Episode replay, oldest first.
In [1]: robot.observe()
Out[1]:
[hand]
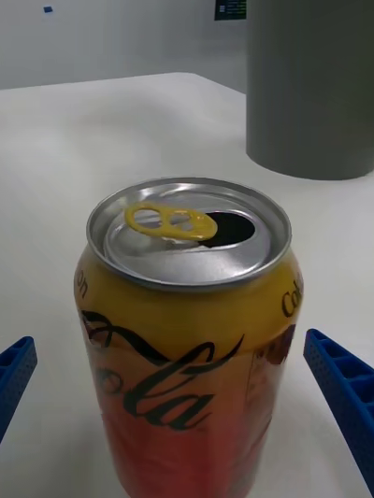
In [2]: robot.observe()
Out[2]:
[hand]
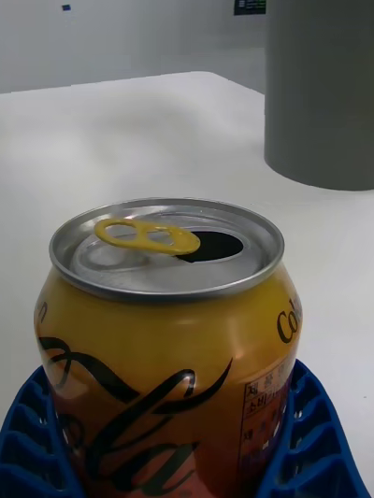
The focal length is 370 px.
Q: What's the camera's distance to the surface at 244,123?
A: About 22.8 in.
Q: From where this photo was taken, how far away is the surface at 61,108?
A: About 25.7 in.
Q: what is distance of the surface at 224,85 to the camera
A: About 31.3 in.
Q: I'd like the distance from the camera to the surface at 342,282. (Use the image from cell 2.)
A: About 10.8 in.
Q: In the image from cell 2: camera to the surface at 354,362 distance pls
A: About 8.6 in.
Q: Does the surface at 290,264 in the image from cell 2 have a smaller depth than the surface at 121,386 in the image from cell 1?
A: No.
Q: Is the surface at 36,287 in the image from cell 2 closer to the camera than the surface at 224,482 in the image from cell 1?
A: No.
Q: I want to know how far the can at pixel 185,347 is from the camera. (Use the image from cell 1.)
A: About 3.2 in.
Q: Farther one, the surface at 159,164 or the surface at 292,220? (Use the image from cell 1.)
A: The surface at 159,164.
